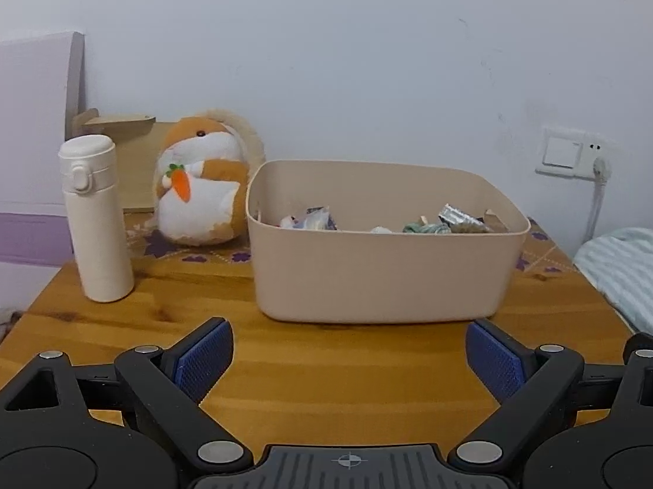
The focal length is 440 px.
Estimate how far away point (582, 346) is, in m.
0.44
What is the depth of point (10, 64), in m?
0.54
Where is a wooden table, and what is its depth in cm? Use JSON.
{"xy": [352, 364], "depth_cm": 40.4}
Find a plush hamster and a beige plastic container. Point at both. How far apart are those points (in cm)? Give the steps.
Plush hamster: pixel (202, 185), depth ≈ 52.0 cm
Beige plastic container: pixel (387, 270), depth ≈ 41.3 cm
Offset across the image ≈ 23.6 cm
Depth offset = 52.0 - 41.3 = 10.7 cm
Total distance = √(offset across the image² + depth offset²) = √(23.6² + 10.7²) = 25.9 cm
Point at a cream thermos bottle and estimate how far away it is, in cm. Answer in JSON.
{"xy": [94, 218], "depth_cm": 39.5}
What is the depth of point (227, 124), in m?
0.56
